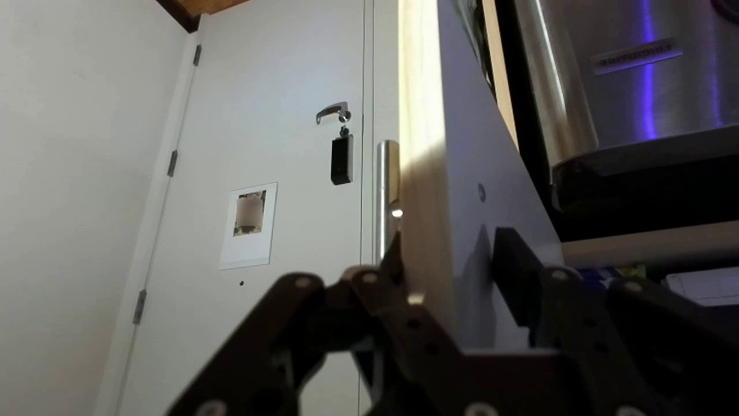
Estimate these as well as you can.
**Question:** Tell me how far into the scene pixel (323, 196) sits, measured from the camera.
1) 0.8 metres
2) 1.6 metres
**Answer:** 2

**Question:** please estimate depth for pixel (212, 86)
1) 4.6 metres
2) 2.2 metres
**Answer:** 2

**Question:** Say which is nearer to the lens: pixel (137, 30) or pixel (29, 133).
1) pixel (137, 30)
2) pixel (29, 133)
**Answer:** 2

